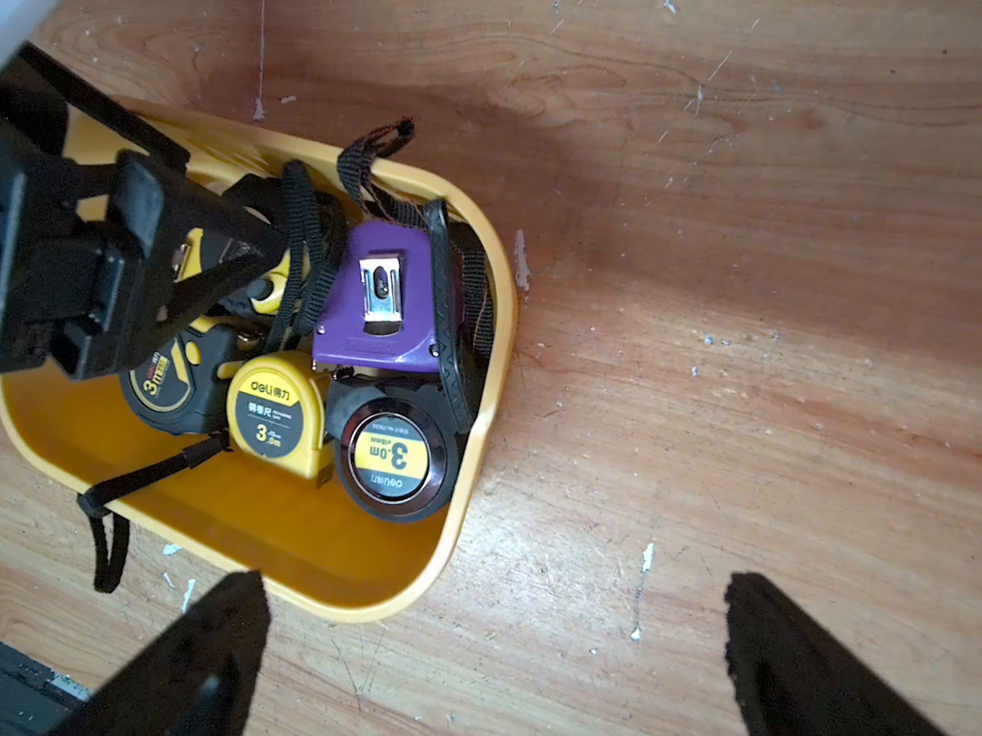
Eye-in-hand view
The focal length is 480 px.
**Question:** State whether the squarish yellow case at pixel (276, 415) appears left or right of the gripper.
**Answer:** left

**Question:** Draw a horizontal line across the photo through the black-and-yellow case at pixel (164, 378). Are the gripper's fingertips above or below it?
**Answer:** below

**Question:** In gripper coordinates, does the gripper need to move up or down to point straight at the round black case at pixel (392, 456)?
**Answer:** down

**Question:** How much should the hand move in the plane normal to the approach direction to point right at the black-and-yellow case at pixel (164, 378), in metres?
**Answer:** 0.167 metres to the left, then 0.037 metres down

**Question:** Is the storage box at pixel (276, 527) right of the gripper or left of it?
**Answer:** left

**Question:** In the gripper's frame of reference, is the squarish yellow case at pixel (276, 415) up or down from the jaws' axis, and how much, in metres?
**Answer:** 0.047 metres down

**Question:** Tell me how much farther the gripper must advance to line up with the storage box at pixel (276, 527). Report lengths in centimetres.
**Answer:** 9.2 centimetres

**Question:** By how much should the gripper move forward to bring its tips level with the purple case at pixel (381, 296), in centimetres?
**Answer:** 12.5 centimetres

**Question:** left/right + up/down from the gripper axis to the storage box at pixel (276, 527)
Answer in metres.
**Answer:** 0.103 metres to the left, then 0.083 metres down

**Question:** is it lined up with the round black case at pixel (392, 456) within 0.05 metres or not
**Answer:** no

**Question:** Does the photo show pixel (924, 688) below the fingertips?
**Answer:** yes

